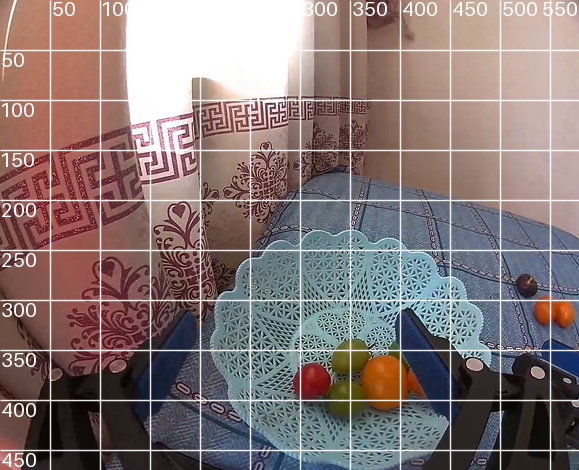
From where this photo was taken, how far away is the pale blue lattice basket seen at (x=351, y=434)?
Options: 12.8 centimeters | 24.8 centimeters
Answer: 12.8 centimeters
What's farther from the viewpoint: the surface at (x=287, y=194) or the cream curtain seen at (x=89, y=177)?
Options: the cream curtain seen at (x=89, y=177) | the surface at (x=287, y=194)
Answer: the surface at (x=287, y=194)
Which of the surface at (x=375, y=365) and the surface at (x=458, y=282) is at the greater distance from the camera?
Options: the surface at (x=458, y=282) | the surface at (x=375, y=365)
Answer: the surface at (x=458, y=282)
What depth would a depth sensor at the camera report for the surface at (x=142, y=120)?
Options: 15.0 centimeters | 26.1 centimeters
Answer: 15.0 centimeters
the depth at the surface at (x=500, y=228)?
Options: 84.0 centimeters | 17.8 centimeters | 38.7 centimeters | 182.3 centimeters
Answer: 38.7 centimeters
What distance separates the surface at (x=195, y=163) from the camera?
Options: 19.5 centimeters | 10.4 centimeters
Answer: 19.5 centimeters
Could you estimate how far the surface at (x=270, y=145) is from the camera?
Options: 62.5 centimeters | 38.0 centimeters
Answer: 38.0 centimeters
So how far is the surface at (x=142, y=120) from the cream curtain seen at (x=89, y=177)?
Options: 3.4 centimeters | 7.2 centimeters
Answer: 7.2 centimeters
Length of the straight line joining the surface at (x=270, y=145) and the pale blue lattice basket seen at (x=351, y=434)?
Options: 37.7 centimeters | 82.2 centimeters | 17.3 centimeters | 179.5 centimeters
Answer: 37.7 centimeters
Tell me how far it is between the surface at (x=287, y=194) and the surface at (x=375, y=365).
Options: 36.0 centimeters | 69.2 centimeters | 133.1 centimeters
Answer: 36.0 centimeters
